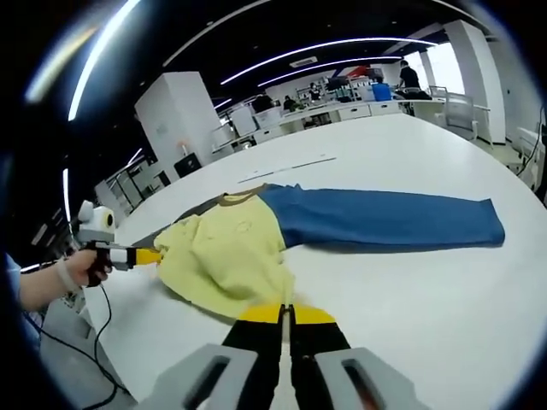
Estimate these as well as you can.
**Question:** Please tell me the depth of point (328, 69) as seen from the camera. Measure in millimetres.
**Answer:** Roughly 4337 millimetres.

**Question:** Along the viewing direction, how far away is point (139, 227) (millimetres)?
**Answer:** Roughly 635 millimetres.

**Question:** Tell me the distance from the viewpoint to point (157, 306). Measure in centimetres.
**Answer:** Roughly 20.3 centimetres.

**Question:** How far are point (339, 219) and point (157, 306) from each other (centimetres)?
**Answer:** Roughly 29.7 centimetres.

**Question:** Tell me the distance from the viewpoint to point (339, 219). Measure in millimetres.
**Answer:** Roughly 223 millimetres.

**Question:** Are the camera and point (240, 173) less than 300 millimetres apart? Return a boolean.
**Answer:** False

